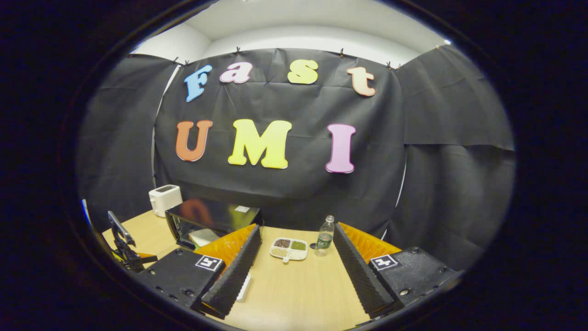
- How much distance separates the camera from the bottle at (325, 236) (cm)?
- 50.3 cm
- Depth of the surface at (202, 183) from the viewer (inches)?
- 31.0 in
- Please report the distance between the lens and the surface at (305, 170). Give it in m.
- 0.767 m
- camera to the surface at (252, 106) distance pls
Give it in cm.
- 74.5 cm
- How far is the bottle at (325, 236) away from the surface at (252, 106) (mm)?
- 813 mm
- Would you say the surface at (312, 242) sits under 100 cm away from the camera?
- yes
